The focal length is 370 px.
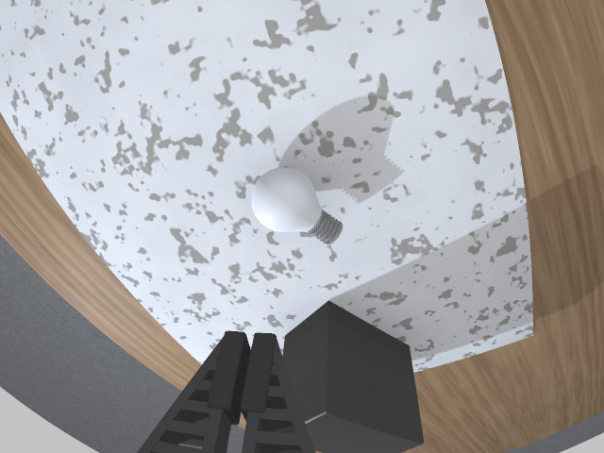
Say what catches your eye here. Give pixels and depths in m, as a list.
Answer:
- box (353, 384): 0.197 m
- bulb (292, 205): 0.164 m

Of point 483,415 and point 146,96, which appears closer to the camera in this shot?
point 146,96

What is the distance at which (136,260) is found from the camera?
9.18 inches

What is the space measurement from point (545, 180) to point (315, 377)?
173mm

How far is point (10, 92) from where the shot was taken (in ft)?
0.551

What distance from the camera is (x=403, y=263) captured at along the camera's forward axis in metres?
0.216

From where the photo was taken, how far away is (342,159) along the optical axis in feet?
0.594

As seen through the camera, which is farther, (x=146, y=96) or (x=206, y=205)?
(x=206, y=205)

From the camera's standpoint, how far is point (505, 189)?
18.1 cm

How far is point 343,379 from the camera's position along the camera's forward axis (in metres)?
0.195

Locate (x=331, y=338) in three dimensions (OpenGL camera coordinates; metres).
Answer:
(0.017, -0.067, -0.213)

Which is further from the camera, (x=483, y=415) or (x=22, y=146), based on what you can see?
(x=483, y=415)

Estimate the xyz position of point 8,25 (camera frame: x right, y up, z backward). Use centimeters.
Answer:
(-17.3, 11.4, -14.4)

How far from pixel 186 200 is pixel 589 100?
23.0cm

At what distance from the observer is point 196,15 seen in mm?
145

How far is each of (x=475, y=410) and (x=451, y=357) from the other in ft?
0.400

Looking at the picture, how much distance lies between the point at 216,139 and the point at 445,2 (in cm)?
12.7

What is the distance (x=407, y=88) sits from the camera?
0.157 meters
